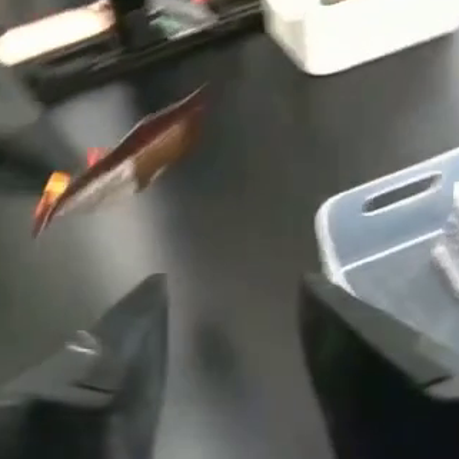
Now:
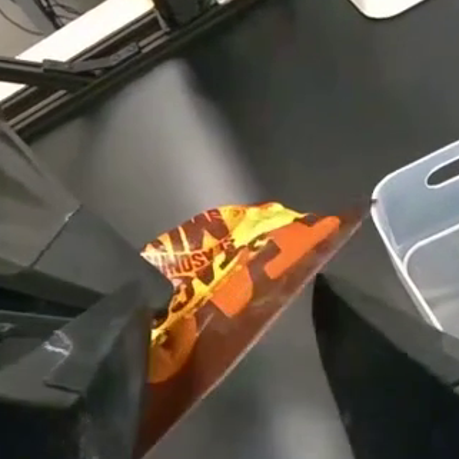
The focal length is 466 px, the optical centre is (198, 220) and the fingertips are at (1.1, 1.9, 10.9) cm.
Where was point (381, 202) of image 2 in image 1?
[325, 221]
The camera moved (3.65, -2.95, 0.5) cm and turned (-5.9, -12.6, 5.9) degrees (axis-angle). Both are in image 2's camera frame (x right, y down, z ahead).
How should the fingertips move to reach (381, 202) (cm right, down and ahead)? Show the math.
Match in image 1: (325, 221)
Lens distortion: small
With the camera's turn undone = (325, 221) rotated by (5.9, 12.6, -5.9) degrees = (442, 151)
Parallax in x = 442 − 381 = 61 px
Pixels from centre = 442 − 198 = 244 px
Depth = (focal length × move right − pixels from centre × move ahead) / parallax = (466 × 3.65 − 244 × 0.5) / 61 = (1700.9 − 122) / 61 = 1578.9 / 61 = 25.9 cm
Right of the camera = (x − centre x) × depth / focal length = (381 − 198) × 25.9 / 466 = 10.2 cm
Down from the camera = (y − centre y) × depth / focal length = (202 − 220) × 25.9 / 466 = -1.0 cm
From the fingertips = (right, down, depth) − fingertips = (10.2, -1.0, 25.9) − (1.1, 1.9, 10.9) = (9.1, -2.9, 15.0) cm
Between the fingers? no
